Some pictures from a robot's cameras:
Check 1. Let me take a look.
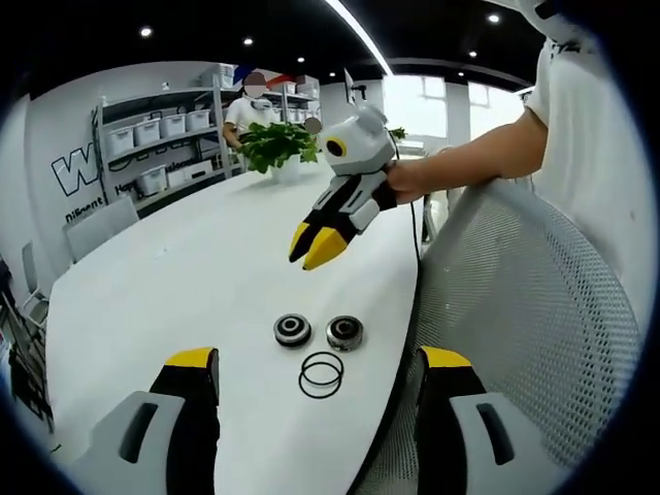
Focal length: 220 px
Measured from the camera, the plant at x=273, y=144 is 0.83 m away.
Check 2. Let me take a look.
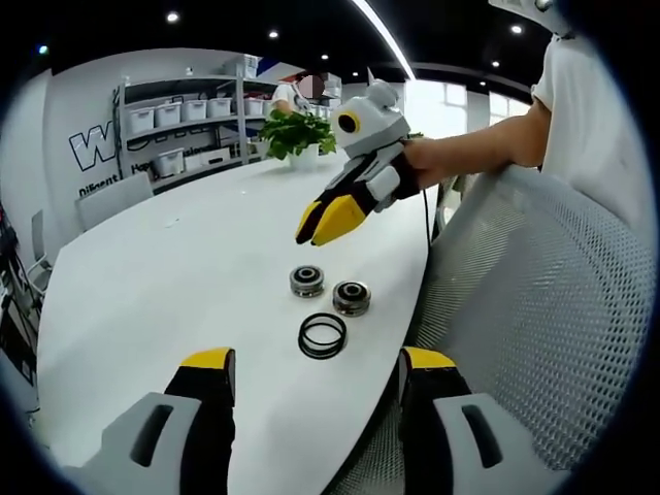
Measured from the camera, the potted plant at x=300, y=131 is 0.84 m away.
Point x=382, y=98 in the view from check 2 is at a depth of 0.18 m.
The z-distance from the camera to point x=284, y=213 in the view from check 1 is 0.61 m.
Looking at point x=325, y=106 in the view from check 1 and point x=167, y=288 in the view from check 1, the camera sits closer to point x=167, y=288 in the view from check 1.
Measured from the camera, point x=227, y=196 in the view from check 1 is 0.89 m away.
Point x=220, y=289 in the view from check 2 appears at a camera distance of 0.26 m.
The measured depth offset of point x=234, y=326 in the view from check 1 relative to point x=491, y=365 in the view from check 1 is 0.14 m.
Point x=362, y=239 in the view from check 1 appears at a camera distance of 0.45 m.
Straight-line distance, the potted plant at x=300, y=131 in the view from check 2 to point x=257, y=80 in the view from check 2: 2.33 m.
